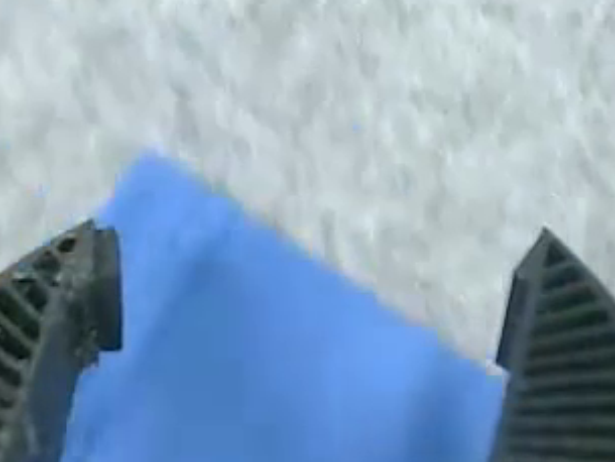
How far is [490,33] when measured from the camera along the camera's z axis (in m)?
0.171

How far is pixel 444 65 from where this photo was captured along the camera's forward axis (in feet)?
0.557

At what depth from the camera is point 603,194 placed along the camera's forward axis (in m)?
0.175

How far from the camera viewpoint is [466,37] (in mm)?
171

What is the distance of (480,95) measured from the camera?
0.561ft

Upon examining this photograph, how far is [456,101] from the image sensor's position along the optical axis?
6.69 inches

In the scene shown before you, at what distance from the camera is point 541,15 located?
17.3cm

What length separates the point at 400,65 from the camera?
16.8cm

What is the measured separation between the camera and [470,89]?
0.171 m
